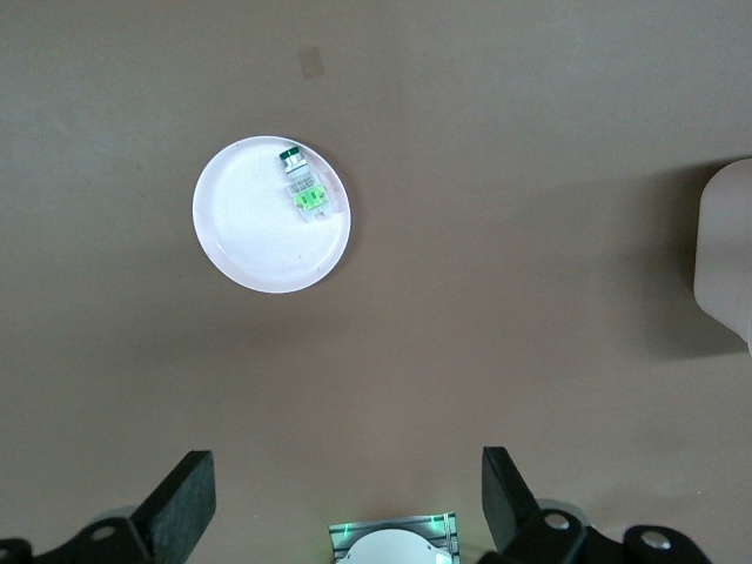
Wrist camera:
The white plate at <254, 235> — how wide is it in reality? Answer in a sentence.
Answer:
That'd be about 18.5 centimetres.
Say the depth of the white plate at <254, 235>. Tell me briefly.
Answer:
Roughly 55.7 centimetres.
